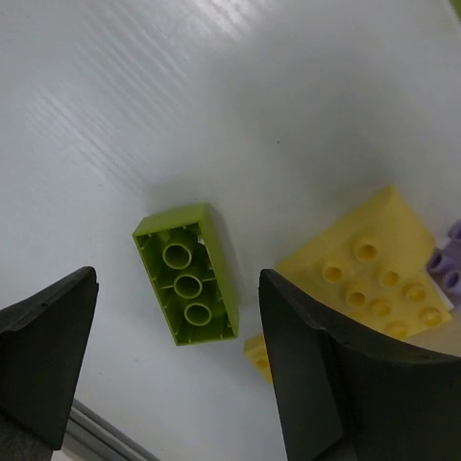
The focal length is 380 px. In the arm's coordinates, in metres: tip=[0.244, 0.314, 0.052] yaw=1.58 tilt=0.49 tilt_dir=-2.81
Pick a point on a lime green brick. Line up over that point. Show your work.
Lime green brick: at (177, 240)
Spot straight below the gripper: (184, 256)
Offset right in the image ≈ -0.003 m
Offset up in the image ≈ 0.007 m
Image right, in the arm's axes = (cos(yaw), sin(yaw)) = (cos(1.58), sin(1.58)) = (-0.009, 1.000)
Image up, in the arm's axes = (-sin(yaw), cos(yaw)) = (-1.000, -0.009)
Move = offset right * image right + offset up * image up = -0.003 * (-0.009, 1.000) + 0.007 * (-1.000, -0.009) = (-0.007, -0.003) m
Goal = tip + move = (0.244, 0.314) + (-0.007, -0.003) = (0.237, 0.311) m
Length of the move = sqrt((-0.007)^2 + (-0.003)^2) = 0.008 m
Lined up before the move (within 0.02 m)? 0.008 < 0.02, so yes
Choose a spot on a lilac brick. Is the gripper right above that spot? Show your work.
Lilac brick: at (458, 268)
Spot straight below the gripper: (184, 256)
Offset right in the image ≈ 0.112 m
Offset up in the image ≈ 0.002 m
Image right, in the arm's axes = (cos(yaw), sin(yaw)) = (cos(1.58), sin(1.58)) = (-0.009, 1.000)
Image up, in the arm's axes = (-sin(yaw), cos(yaw)) = (-1.000, -0.009)
Move = offset right * image right + offset up * image up = 0.112 * (-0.009, 1.000) + 0.002 * (-1.000, -0.009) = (-0.003, 0.112) m
Goal = tip + move = (0.244, 0.314) + (-0.003, 0.112) = (0.241, 0.426) m
Length of the move = sqrt((-0.003)^2 + 0.112^2) = 0.112 m
Lined up (within 0.02 m)? 0.112 >= 0.02, so no
